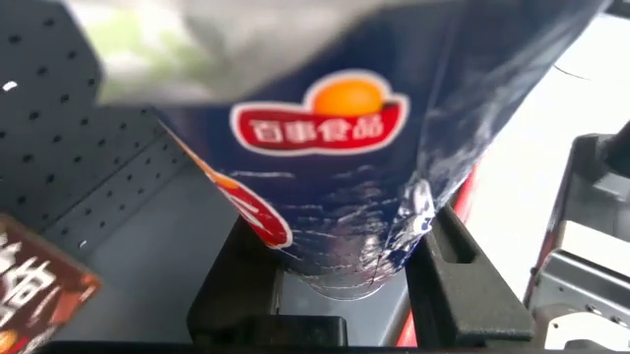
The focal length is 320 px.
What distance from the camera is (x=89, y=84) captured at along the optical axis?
270 mm

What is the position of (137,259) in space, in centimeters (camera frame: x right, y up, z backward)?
(-17.7, -7.8, -32.1)

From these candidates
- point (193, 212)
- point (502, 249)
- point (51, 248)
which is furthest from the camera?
point (502, 249)

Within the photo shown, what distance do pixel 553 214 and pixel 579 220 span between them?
4.2 cm

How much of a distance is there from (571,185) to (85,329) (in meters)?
0.619

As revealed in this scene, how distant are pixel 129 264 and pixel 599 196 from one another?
599 millimetres

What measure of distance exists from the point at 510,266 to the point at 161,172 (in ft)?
1.551

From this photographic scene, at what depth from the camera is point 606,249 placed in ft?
1.328

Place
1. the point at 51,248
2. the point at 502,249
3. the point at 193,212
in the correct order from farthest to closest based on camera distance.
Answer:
the point at 502,249, the point at 193,212, the point at 51,248

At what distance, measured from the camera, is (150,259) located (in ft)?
1.051

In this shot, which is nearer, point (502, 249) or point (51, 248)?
point (51, 248)

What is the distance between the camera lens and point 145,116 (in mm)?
325

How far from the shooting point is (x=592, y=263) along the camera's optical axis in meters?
0.399

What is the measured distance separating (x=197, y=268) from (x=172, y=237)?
0.049 metres

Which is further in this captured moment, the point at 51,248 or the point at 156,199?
the point at 156,199

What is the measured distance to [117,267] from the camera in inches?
12.47

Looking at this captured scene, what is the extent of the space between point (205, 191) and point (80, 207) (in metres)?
0.117

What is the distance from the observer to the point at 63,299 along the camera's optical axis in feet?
0.898

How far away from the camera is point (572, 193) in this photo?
1.524ft

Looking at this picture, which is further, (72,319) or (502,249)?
(502,249)

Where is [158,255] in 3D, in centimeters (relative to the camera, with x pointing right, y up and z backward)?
(-15.6, -7.4, -32.3)

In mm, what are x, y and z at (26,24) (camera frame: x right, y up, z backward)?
(-200, 109, -224)

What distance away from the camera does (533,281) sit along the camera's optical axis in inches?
17.31
